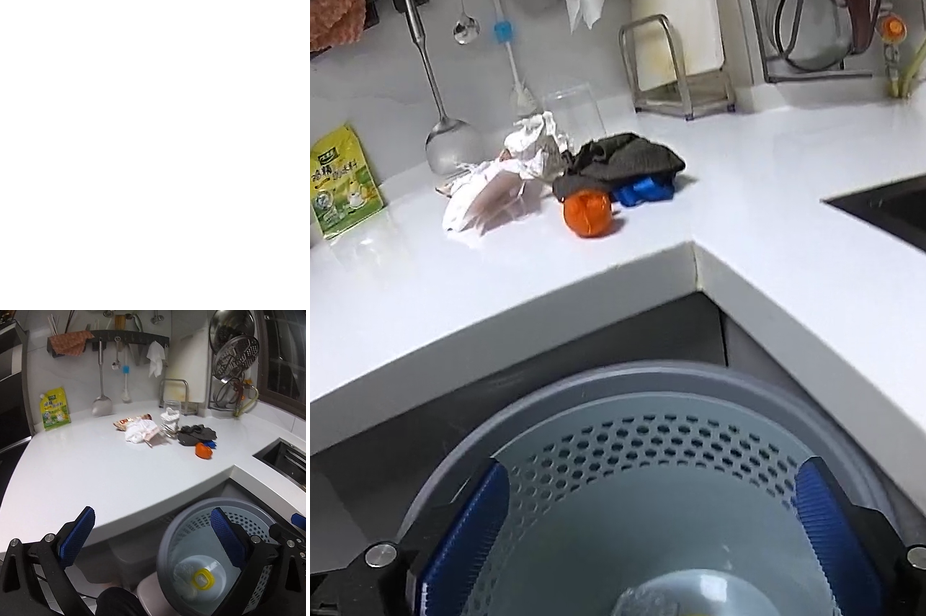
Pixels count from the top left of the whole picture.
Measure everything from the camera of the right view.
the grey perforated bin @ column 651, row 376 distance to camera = 27.3 cm.
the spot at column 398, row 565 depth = 6.6 cm.
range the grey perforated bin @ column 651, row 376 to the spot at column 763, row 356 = 7.2 cm.
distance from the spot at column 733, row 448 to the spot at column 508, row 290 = 17.6 cm.
